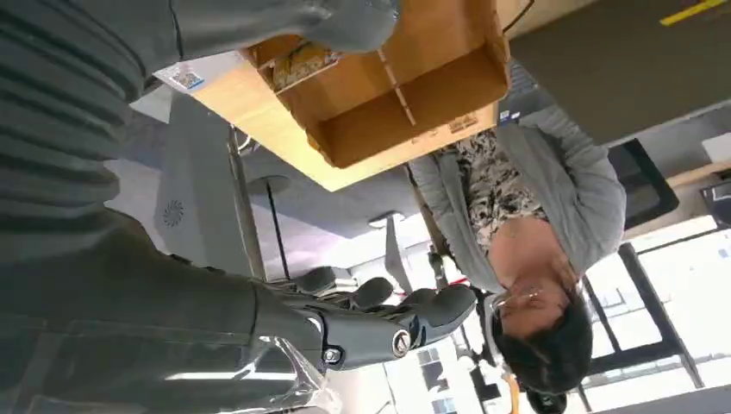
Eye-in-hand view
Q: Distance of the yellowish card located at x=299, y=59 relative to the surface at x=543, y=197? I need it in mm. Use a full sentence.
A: A string stretched from the surface at x=543, y=197 to the yellowish card located at x=299, y=59 would measure 763 millimetres.
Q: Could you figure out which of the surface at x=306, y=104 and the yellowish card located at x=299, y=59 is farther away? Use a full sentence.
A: Of the two, the surface at x=306, y=104 and the yellowish card located at x=299, y=59, the farther is the surface at x=306, y=104.
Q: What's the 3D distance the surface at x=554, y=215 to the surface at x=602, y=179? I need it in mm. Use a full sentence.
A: The distance from the surface at x=554, y=215 to the surface at x=602, y=179 is 125 millimetres.
